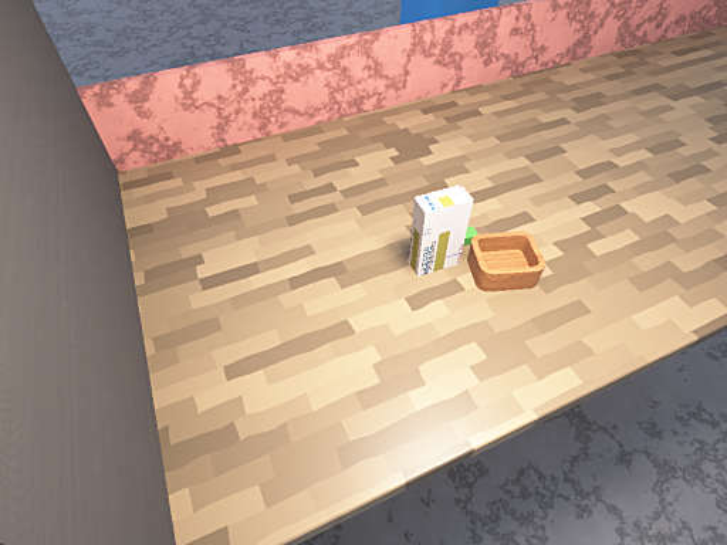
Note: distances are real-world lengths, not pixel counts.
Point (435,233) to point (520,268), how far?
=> Roughly 132 millimeters
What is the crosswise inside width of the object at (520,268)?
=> Roughly 63 millimeters
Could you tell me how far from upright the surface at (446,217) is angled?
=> Roughly 0°
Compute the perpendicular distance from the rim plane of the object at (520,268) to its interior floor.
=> Roughly 31 millimeters
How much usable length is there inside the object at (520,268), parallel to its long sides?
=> Roughly 77 millimeters
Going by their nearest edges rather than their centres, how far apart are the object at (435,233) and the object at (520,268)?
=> Roughly 15 millimeters
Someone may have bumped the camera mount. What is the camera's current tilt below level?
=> Roughly 49°
